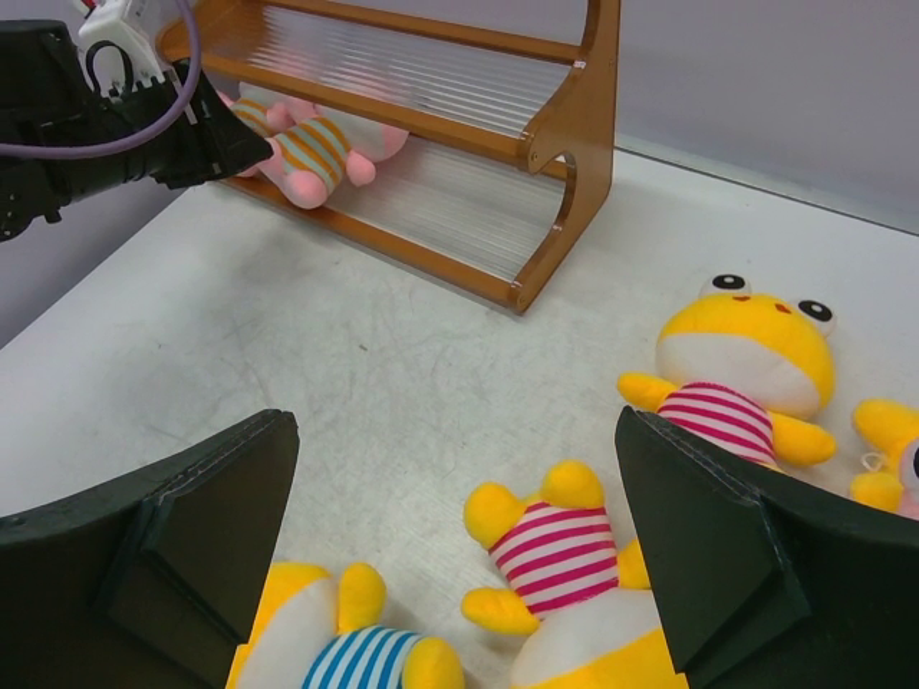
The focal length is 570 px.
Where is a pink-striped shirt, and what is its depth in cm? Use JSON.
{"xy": [556, 559], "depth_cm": 34.8}
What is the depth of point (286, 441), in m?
0.14
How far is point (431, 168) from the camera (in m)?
0.67
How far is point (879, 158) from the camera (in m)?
0.51
